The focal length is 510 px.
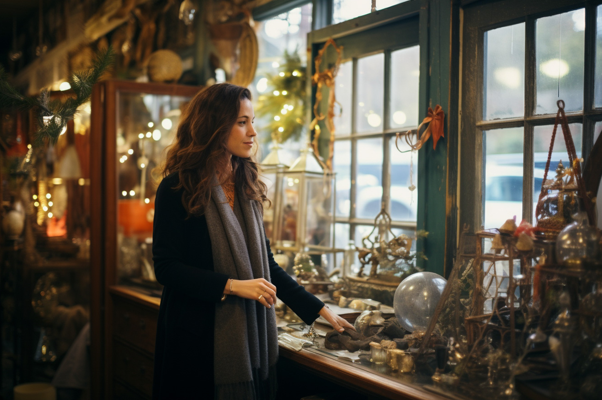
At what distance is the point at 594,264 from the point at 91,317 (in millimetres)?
3023

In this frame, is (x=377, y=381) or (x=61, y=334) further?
(x=61, y=334)

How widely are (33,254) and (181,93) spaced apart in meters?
1.86

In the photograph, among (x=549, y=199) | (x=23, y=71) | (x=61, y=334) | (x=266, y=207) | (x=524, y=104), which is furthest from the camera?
(x=23, y=71)

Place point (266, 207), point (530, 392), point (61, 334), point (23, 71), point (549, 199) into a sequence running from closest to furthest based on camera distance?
point (530, 392)
point (549, 199)
point (266, 207)
point (61, 334)
point (23, 71)

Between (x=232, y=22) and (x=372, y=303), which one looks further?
(x=232, y=22)

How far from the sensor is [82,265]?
13.4 ft

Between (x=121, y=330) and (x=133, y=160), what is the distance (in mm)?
1135

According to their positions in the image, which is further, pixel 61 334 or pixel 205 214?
pixel 61 334

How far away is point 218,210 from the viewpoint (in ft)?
6.05

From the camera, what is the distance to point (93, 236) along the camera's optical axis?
3306 millimetres

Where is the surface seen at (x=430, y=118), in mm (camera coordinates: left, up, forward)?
(-555, 350, 2175)

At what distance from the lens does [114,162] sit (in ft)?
10.9

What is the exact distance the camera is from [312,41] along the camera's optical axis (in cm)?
295

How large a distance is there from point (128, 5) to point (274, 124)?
5.62 feet

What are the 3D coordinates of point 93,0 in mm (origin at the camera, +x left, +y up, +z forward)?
(1815, 1753, 4455)

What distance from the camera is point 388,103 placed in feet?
8.70

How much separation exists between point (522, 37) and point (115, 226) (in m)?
2.59

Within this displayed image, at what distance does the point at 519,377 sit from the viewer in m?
1.36

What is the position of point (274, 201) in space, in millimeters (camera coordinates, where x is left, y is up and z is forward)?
(150, -8, 2871)

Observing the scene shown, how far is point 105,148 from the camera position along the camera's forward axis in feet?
10.9

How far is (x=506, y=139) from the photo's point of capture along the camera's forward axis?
2.08 metres

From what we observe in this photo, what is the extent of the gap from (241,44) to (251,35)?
0.10m
